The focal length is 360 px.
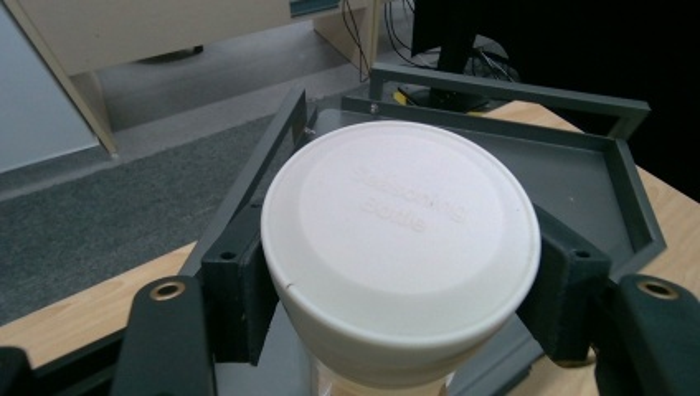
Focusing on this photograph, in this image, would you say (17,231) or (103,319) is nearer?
(103,319)

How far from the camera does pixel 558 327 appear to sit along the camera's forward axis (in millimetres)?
70

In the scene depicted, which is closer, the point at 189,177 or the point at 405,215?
the point at 405,215

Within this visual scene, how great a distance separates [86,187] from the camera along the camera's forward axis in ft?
4.742

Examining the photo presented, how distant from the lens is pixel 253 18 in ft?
5.016

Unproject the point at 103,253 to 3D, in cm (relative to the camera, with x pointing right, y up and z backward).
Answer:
(-86.5, -19.1, -124.6)

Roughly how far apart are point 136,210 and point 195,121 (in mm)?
555

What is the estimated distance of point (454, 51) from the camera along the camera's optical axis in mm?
1311

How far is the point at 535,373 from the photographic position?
0.343 m

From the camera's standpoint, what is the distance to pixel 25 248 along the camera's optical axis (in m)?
1.256

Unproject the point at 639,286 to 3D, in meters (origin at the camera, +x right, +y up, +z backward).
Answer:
(0.050, -0.015, -0.061)

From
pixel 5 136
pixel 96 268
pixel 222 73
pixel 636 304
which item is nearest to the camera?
pixel 636 304

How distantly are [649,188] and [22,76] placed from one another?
181.3 cm

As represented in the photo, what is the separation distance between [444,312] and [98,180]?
1.766m

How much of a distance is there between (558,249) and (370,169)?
4.1cm

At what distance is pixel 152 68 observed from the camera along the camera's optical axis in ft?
6.668

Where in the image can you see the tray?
[578, 174]

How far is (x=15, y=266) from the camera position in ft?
3.964

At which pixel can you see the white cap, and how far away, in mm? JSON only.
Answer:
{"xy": [400, 240], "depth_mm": 65}
